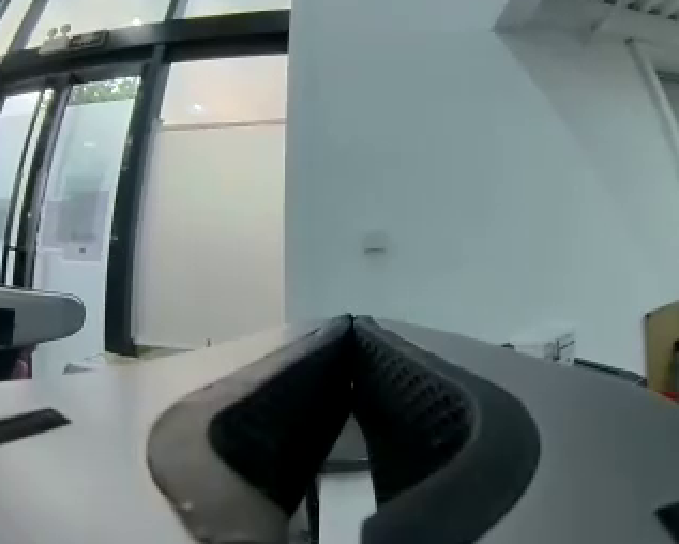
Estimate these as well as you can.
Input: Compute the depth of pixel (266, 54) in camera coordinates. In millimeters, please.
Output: 1734 millimeters.
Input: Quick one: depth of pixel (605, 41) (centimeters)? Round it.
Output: Its depth is about 138 centimeters.
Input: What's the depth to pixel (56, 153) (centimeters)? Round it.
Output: Around 173 centimeters.
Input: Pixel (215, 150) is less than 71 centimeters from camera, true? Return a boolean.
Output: false
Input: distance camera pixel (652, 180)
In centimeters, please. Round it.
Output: Close to 138 centimeters.
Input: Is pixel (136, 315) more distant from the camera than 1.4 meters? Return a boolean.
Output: true
